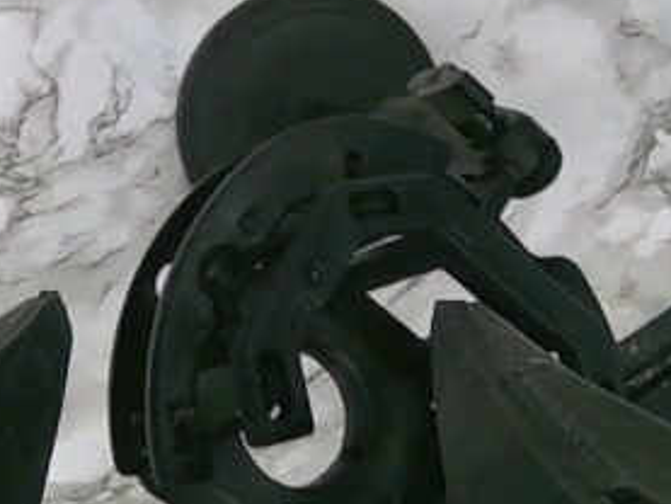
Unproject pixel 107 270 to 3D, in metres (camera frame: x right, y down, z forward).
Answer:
(-0.090, 0.007, 0.372)

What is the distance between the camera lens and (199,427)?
0.179 metres

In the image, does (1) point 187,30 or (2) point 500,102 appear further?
(2) point 500,102

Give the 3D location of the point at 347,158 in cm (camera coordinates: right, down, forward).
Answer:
(0.2, -1.8, 18.0)

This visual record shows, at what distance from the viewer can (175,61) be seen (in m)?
0.367

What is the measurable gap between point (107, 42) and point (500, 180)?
0.207 m

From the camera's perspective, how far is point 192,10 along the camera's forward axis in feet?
1.200

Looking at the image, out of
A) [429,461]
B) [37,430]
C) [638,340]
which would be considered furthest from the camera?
[638,340]

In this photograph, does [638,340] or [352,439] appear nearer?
[352,439]

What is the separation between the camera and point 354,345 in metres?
0.214

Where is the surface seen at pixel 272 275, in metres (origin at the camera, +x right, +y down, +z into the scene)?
(-0.011, 0.004, 0.167)

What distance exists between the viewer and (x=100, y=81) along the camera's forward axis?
1.181 feet

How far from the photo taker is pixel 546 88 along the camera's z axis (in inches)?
16.25

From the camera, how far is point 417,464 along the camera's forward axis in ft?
0.688

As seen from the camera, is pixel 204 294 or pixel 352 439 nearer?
pixel 204 294

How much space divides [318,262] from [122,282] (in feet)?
0.728

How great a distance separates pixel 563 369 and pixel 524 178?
10.4cm

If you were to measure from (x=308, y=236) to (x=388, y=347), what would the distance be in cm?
5.7

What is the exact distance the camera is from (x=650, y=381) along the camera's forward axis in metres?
0.453

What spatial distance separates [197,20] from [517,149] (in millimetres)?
196

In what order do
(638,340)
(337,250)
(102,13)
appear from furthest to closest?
(638,340)
(102,13)
(337,250)

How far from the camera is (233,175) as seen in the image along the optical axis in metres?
0.171
